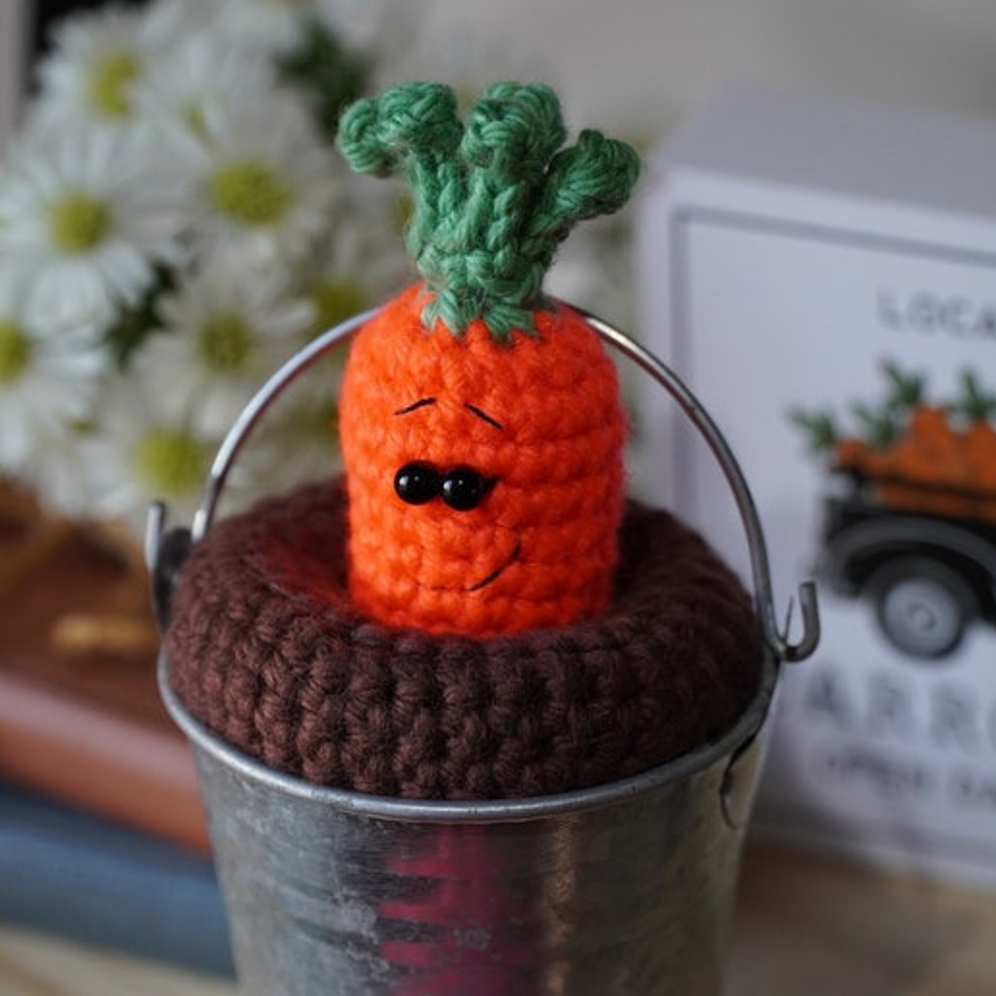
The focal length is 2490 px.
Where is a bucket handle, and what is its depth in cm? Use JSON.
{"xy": [614, 338], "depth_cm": 31.4}
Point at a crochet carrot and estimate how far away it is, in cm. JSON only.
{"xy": [481, 373], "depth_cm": 29.8}
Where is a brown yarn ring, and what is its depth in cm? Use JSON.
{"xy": [450, 684], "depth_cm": 29.4}
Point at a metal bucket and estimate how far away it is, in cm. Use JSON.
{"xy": [485, 923], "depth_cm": 30.8}
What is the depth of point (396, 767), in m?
0.295
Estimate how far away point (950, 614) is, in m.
0.414
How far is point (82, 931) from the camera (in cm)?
40.4
